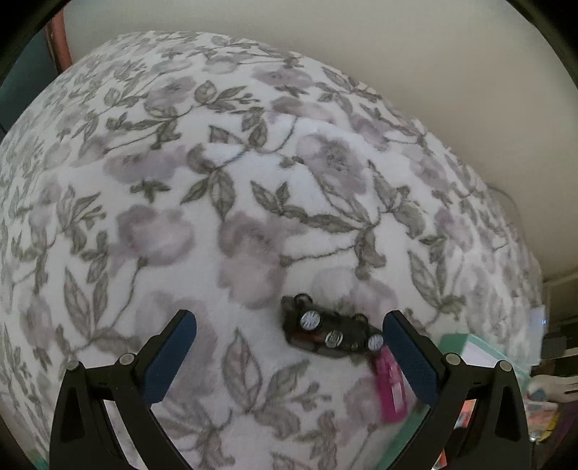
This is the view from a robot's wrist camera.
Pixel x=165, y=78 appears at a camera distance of 7.4 inches.
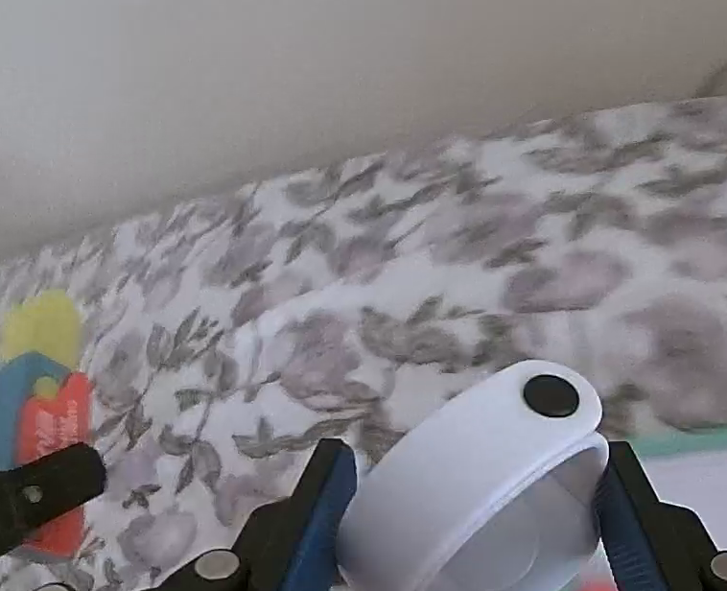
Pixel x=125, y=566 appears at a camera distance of 13.0 inches.
